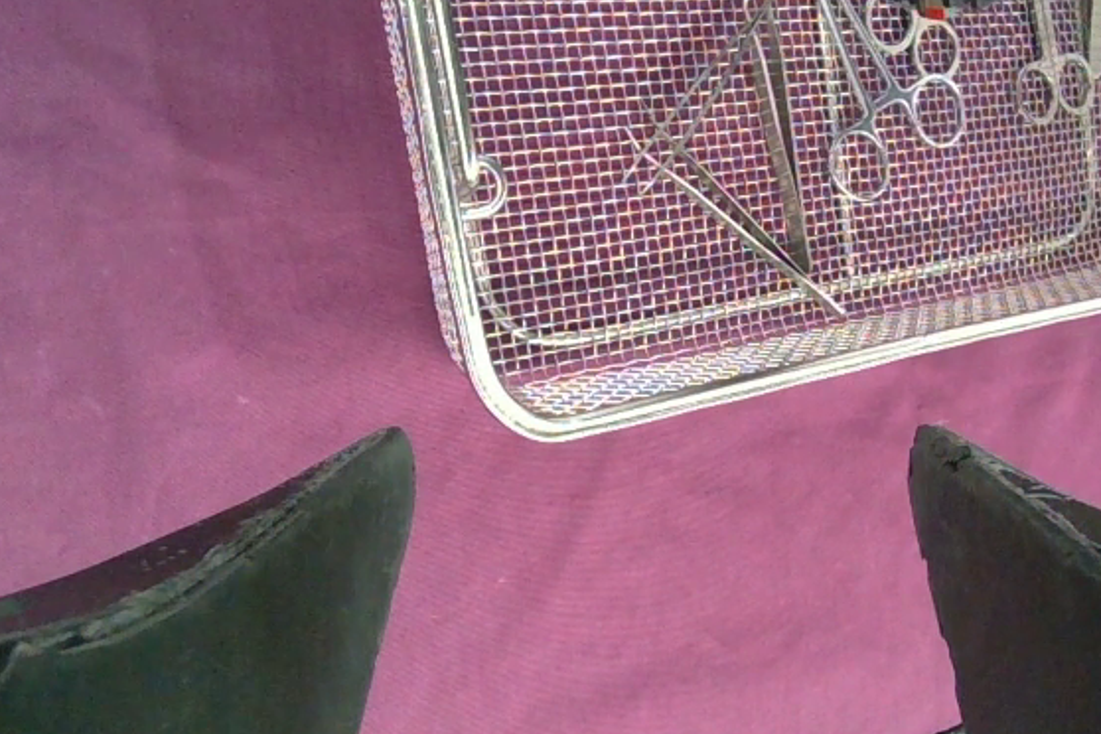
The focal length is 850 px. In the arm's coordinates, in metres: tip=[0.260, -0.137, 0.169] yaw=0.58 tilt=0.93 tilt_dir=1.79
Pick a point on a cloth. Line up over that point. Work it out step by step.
Cloth: pixel (133, 322)
Going straight down, the gripper lands at: (519, 400)
Offset right in the image ≈ -0.100 m
Offset up in the image ≈ 0.022 m
Image right, in the arm's axes = (cos(yaw), sin(yaw)) = (cos(0.58), sin(0.58)) = (0.836, 0.548)
Image up, in the arm's axes = (-sin(yaw), cos(yaw)) = (-0.548, 0.836)
Move = offset right × image right + offset up × image up = -0.100 × (0.836, 0.548) + 0.022 × (-0.548, 0.836) = (-0.096, -0.036) m
Target = tip + move = (0.260, -0.137) + (-0.096, -0.036) = (0.164, -0.173) m
Length of the move = √((-0.096)² + (-0.036)²) = 0.103 m
Lined up before the move (within 0.02 m)? 0.103 ≥ 0.02, so no
